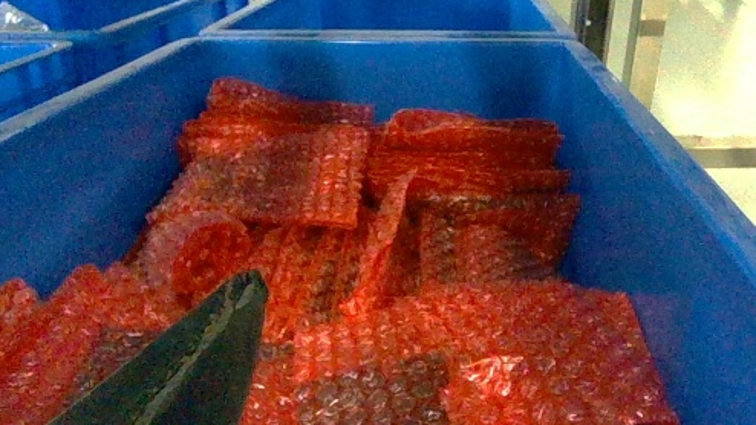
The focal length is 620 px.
The along-axis distance from the fingertips to the red bubble-wrap bags at pixel x=383, y=282 works out to 17.6 cm.
The sideways correction needed to align the end effector with the red bubble-wrap bags at pixel x=383, y=282 is 4.9 cm to the left.
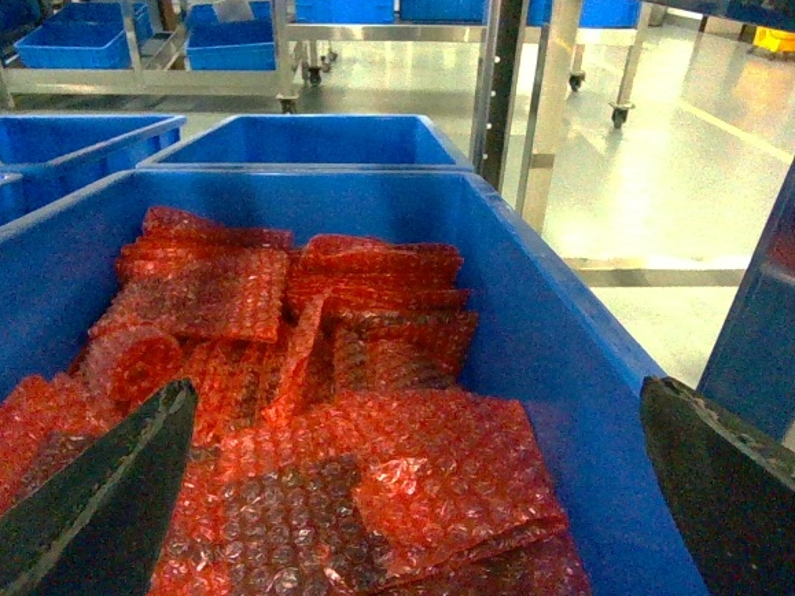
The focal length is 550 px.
The along-axis distance from the fingertips to the red bubble-wrap bags at pixel x=316, y=392 works out to 18.2 cm.
The sideways correction needed to align the end effector with the red bubble-wrap bags at pixel x=316, y=392 is 4.1 cm to the left.
